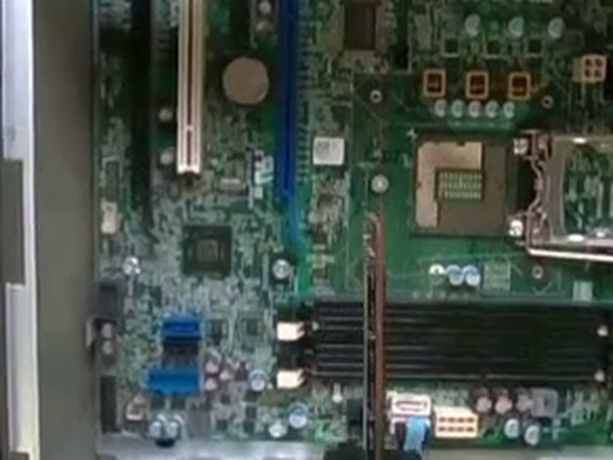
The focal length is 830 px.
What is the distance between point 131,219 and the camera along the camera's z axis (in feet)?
1.203

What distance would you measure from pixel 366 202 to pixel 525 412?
0.393 ft

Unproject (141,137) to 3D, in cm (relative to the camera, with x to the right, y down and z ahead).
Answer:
(-7.1, -3.9, 35.8)

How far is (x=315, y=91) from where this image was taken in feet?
1.186

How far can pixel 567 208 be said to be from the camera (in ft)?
1.203

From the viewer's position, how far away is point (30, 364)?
8.67 inches

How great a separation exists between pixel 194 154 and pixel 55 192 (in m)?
0.061

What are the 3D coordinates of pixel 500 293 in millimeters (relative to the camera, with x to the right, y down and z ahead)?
(87, 28, 370)

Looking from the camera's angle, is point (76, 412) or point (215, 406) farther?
point (215, 406)

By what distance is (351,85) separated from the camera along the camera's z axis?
36.1 cm

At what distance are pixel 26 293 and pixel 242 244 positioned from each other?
0.157 meters

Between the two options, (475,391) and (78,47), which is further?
(475,391)

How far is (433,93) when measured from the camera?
0.355 meters

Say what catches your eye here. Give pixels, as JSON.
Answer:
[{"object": "ram", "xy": [374, 345]}]

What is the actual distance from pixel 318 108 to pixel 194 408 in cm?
14.6

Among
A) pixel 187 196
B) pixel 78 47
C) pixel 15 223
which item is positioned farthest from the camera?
pixel 187 196

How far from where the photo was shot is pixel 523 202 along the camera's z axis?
0.366m

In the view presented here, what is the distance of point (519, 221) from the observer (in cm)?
36.5
